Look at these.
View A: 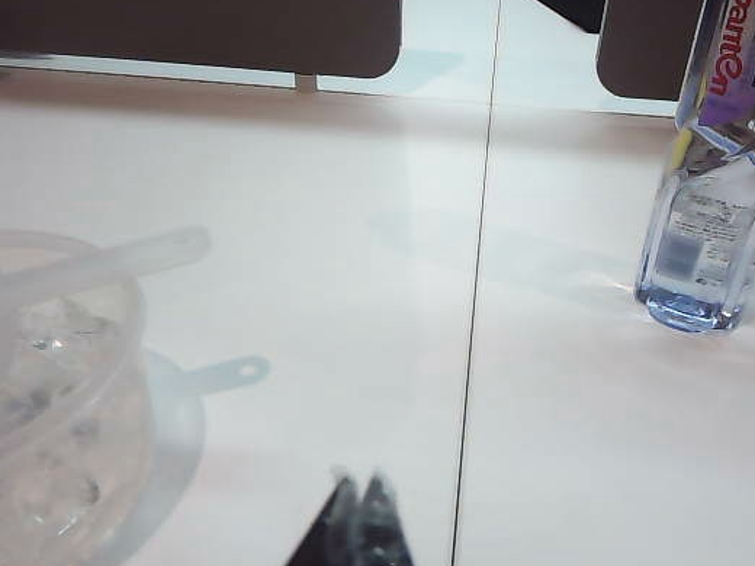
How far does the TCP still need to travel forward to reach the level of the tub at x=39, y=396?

13.8 centimeters

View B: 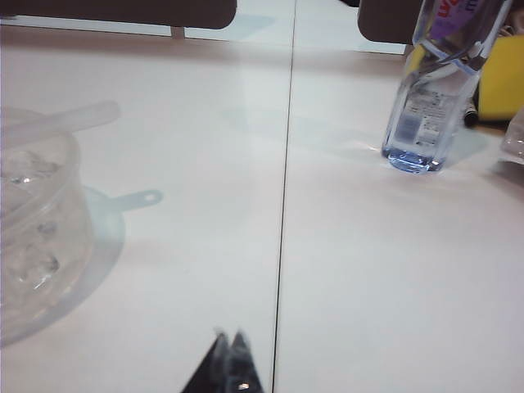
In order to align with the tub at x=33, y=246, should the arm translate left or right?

left

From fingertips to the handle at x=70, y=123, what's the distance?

38.2 centimeters

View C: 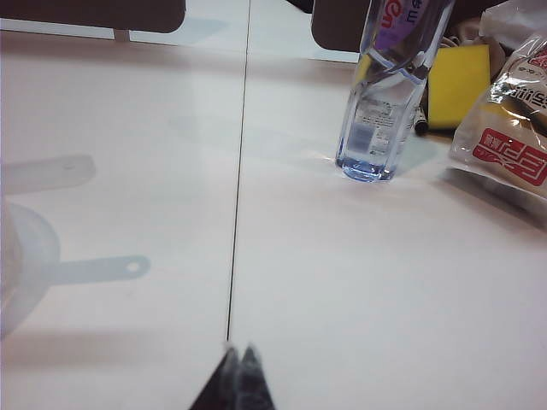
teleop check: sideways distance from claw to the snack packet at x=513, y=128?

right 21.1 centimeters

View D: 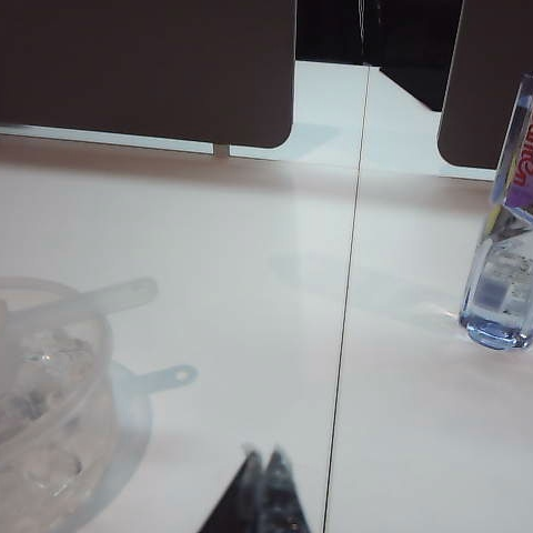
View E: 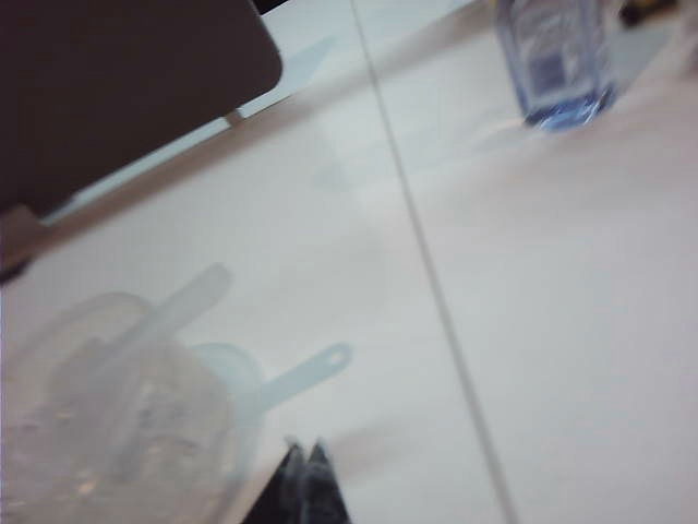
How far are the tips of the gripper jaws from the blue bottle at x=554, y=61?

30.6 centimeters

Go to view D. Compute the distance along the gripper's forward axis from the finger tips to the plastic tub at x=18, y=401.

14.9 centimeters

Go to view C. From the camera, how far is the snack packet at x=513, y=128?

34.5 centimeters

